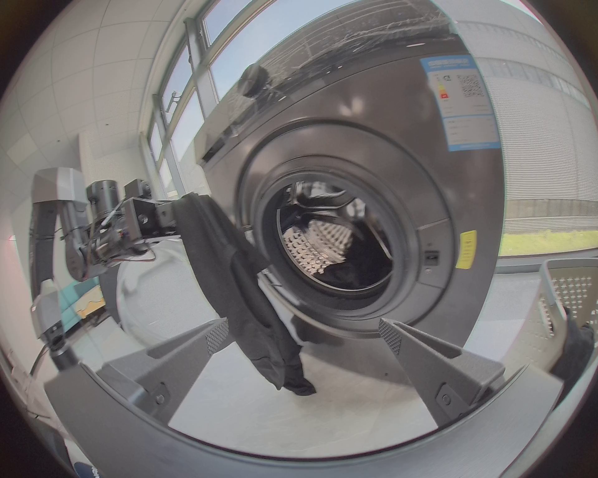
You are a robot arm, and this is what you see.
the spot at (317,315) depth value:
39.1 centimetres
camera-to-spot at (440,195) distance:
14.7 centimetres
lens-to-spot at (167,148) distance:
185.1 centimetres
